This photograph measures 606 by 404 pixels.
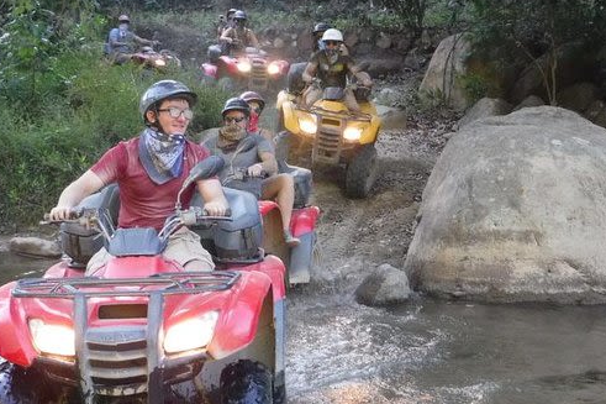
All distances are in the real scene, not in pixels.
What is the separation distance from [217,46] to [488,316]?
10.1m

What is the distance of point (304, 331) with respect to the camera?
6820 millimetres

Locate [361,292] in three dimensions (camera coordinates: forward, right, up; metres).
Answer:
(7.73, 0.47, -0.73)

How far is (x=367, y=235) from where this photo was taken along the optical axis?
31.4 feet

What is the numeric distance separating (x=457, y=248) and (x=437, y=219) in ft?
1.22

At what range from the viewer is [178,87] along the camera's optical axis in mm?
4688

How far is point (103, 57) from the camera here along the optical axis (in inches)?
566

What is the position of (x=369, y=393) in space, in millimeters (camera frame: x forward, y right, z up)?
(5425, 380, -1091)

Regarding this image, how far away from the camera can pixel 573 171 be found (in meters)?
8.09

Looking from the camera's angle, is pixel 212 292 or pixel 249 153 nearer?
pixel 212 292

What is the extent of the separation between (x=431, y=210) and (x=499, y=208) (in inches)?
25.9

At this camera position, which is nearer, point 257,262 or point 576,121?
point 257,262

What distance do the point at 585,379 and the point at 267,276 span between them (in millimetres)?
2469

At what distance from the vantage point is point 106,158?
185 inches

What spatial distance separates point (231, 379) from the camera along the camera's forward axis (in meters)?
3.92

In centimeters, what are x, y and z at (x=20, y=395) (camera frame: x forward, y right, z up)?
(376, -113, -78)

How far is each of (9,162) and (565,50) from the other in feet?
25.8

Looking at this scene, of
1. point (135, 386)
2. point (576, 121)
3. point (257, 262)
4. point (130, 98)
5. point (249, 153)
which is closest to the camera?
point (135, 386)

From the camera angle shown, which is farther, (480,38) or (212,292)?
(480,38)

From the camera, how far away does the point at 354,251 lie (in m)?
9.12

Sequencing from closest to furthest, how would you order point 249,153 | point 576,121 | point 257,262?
point 257,262, point 249,153, point 576,121

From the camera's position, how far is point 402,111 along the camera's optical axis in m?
14.6

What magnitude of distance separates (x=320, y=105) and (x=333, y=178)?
1.23m
